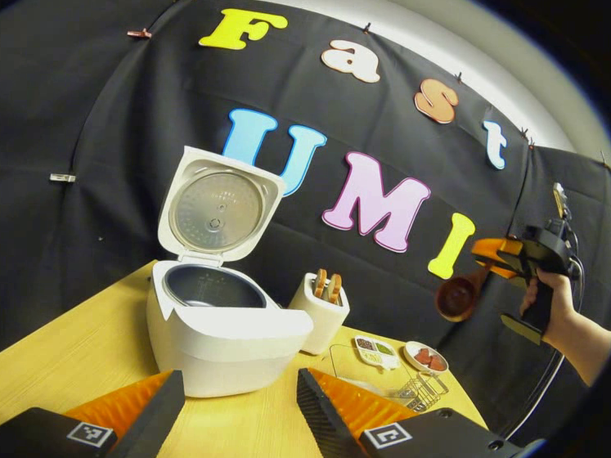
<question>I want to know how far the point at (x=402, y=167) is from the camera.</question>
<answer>87 centimetres</answer>
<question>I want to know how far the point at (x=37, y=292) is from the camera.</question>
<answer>50 centimetres</answer>
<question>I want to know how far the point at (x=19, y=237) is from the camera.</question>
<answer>41 centimetres</answer>
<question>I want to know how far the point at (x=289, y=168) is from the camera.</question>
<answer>81 centimetres</answer>
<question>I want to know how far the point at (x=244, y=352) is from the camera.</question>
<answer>29 centimetres</answer>
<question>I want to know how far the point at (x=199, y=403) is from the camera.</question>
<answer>29 centimetres</answer>
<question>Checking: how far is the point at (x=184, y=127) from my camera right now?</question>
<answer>72 centimetres</answer>
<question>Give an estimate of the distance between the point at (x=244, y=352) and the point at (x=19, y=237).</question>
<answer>78 centimetres</answer>
